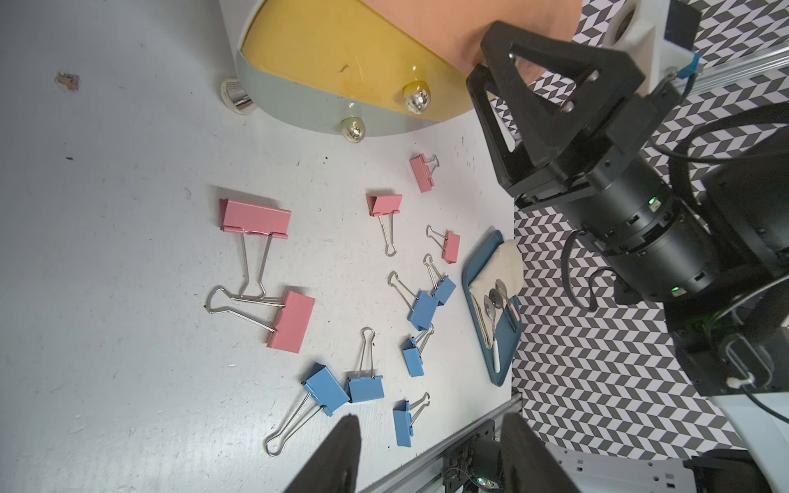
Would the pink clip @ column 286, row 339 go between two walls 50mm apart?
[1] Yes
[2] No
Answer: 1
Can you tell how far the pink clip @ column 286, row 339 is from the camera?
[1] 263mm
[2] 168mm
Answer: 1
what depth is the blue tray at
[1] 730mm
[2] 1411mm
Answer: 1
